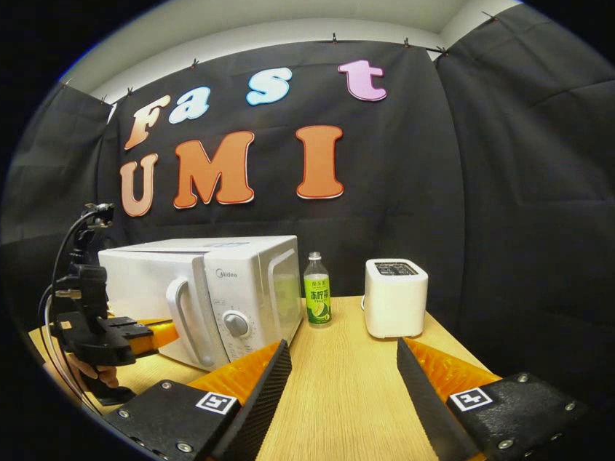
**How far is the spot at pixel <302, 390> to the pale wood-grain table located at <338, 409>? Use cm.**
I get 7.7 centimeters.

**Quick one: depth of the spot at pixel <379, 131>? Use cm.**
Its depth is about 74.2 centimeters.

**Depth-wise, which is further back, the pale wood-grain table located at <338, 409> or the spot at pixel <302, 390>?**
That would be the spot at pixel <302, 390>.

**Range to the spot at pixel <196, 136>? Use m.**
The depth is 0.807 meters.

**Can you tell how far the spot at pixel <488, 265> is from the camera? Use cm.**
Somewhere near 59.3 centimeters.

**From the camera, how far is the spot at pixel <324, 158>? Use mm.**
Somewhere near 768 millimeters.

